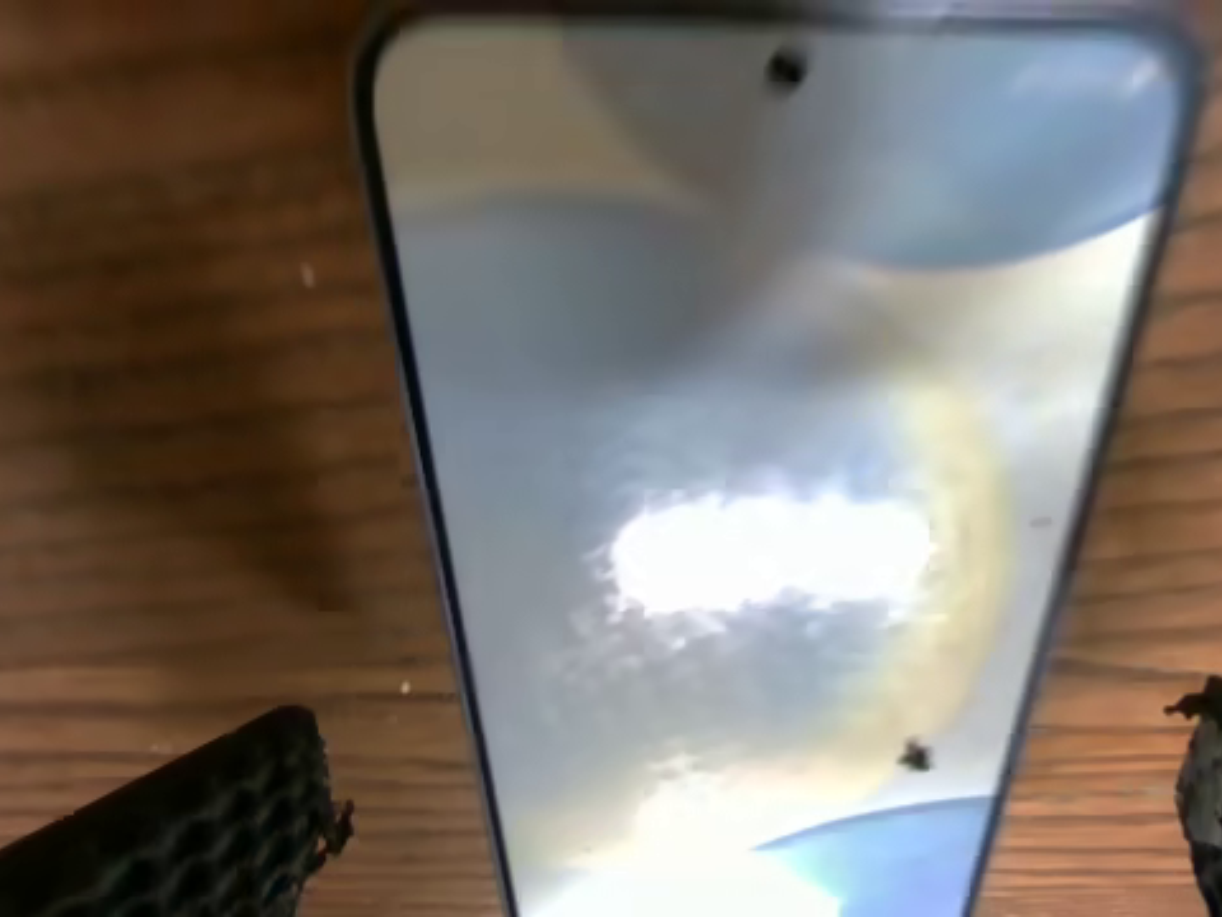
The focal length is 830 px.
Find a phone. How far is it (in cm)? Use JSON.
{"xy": [767, 233], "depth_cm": 8.3}
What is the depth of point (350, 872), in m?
0.132
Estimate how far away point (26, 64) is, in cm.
7.3
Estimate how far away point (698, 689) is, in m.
0.113
